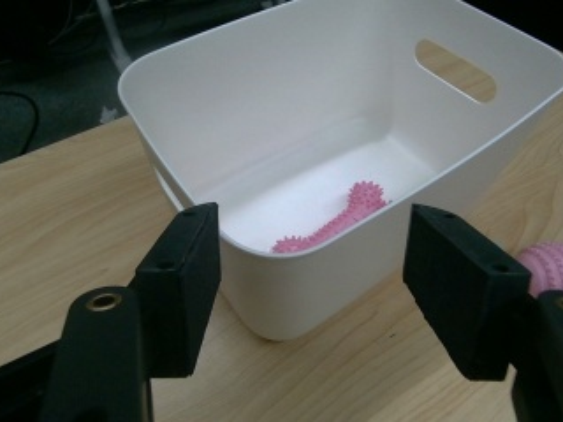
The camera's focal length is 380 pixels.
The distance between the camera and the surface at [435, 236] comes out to 8.9 centimeters.
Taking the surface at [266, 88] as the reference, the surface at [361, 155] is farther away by 6.6 centimeters.
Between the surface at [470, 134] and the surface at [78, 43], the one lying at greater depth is the surface at [78, 43].
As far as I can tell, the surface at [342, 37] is 33.9 centimeters from the camera.
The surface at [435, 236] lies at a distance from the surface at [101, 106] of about 156.6 centimeters.
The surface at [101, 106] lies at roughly 142.3 centimeters from the camera.
